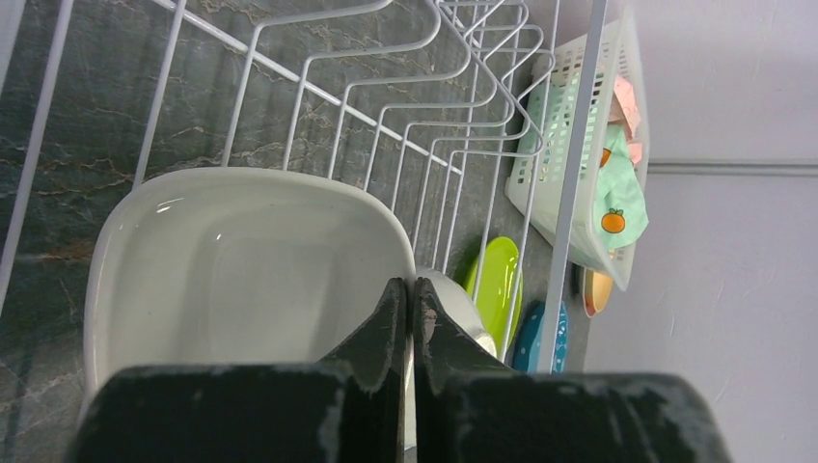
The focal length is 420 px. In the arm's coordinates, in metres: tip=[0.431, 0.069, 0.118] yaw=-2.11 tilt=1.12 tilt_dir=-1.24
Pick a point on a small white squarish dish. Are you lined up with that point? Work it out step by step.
Small white squarish dish: at (248, 256)
Where the gripper would land if it went straight down: (354, 275)
Error right in the picture ≈ -0.024 m
Error up in the picture ≈ 0.007 m
Picture right, in the arm's axes = (cos(yaw), sin(yaw)) = (cos(-2.11), sin(-2.11)) = (-0.513, -0.858)
Picture up, in the arm's axes = (-sin(yaw), cos(yaw)) = (0.858, -0.513)
Move = error right · picture right + error up · picture up = -0.024 · (-0.513, -0.858) + 0.007 · (0.858, -0.513) = (0.018, 0.017) m
Target = tip + move = (0.431, 0.069) + (0.018, 0.017) = (0.449, 0.086) m
Length of the move = √(0.018² + 0.017²) = 0.025 m
Lined up (within 0.02 m)? 0.025 ≥ 0.02, so no
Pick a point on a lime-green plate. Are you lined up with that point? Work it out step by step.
Lime-green plate: at (492, 304)
Where the gripper would land if it went straight down: (354, 275)
Error right in the picture ≈ 0.295 m
Error up in the picture ≈ -0.100 m
Picture right, in the arm's axes = (cos(yaw), sin(yaw)) = (cos(-2.11), sin(-2.11)) = (-0.513, -0.858)
Picture up, in the arm's axes = (-sin(yaw), cos(yaw)) = (0.858, -0.513)
Move = error right · picture right + error up · picture up = 0.295 · (-0.513, -0.858) + (-0.100) · (0.858, -0.513) = (-0.237, -0.202) m
Target = tip + move = (0.431, 0.069) + (-0.237, -0.202) = (0.194, -0.133) m
Length of the move = √((-0.237)² + (-0.202)²) = 0.311 m
Lined up (within 0.02 m)? 0.311 ≥ 0.02, so no
